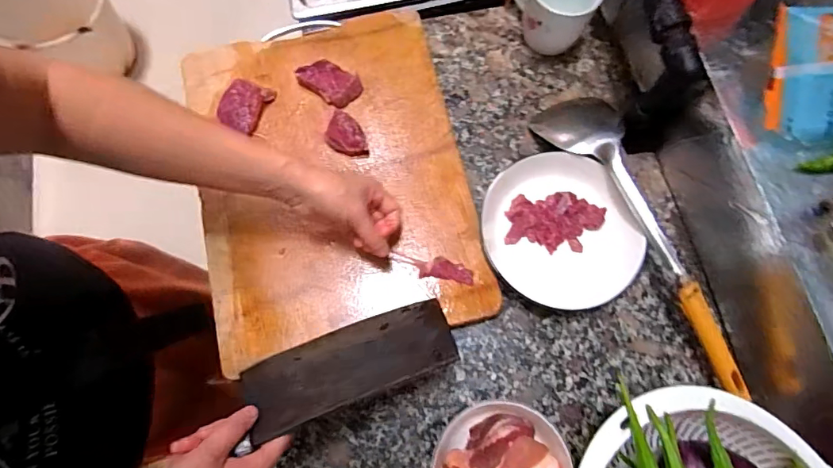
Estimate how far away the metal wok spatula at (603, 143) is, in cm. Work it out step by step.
Edges: (538, 112), (751, 398)
Actual size ≈ 39.7 cm
Size in the image = √((751 - 538)² + (398 - 112)²) = 357 px
Focal length ≈ 470 px
Depth = focal length · actual size / size in the image = 470 · 39.7 / 357 = 52.3 cm
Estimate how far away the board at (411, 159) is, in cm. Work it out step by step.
Edges: (378, 13), (452, 326)
Actual size ≈ 36.3 cm
Size in the image = √((452 - 378)² + (326 - 13)²) = 322 px
Depth = focal length · actual size / size in the image = 470 · 36.3 / 322 = 53.0 cm
